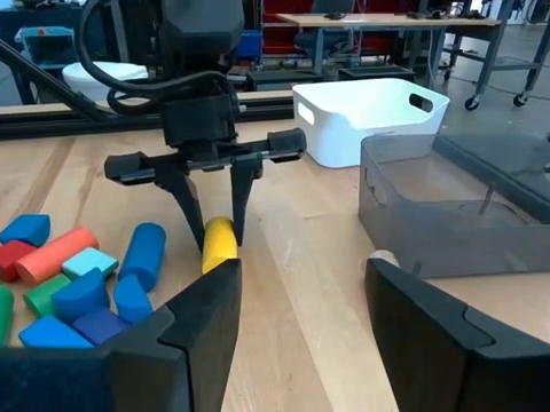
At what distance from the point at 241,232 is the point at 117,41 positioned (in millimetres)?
2414

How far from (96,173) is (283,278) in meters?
0.311

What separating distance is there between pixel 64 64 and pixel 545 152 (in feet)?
8.602

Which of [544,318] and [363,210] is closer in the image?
[544,318]

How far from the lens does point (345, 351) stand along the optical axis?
0.875 feet

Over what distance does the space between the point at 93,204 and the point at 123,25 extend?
2233 millimetres

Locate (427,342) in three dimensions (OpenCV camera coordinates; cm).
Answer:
(2.9, 2.6, 7.1)

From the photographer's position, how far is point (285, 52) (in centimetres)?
364.2

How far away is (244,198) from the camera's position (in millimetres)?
341

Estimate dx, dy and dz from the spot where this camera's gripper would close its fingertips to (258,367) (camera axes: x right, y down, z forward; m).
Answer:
(-0.020, 0.093, 0.145)

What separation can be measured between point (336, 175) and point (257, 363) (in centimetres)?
29.7

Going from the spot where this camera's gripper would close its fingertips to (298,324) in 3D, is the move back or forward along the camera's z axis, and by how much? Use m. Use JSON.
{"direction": "forward", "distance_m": 0.177}

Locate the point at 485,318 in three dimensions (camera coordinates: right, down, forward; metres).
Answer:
(0.039, 0.021, 0.069)

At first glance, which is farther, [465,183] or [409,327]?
[465,183]

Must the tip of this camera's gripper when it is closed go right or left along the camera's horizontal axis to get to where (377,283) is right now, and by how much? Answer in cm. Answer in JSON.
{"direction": "right", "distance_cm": 1.8}

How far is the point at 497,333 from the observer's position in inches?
2.49

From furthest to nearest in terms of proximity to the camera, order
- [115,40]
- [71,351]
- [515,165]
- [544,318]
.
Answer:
1. [115,40]
2. [515,165]
3. [544,318]
4. [71,351]

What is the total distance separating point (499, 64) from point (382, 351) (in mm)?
3907

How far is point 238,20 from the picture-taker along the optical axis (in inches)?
10.48

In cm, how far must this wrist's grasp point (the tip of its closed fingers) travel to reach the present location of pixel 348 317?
20.3

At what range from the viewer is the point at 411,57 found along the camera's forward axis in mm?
3627

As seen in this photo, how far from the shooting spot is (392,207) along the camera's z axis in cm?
31.8

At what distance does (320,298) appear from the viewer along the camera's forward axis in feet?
1.018

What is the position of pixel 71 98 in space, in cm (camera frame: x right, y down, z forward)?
(-31.7, -16.7, 56.8)

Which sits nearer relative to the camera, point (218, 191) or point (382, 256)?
point (382, 256)

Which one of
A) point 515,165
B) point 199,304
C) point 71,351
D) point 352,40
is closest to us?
point 71,351

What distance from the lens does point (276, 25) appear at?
3495mm
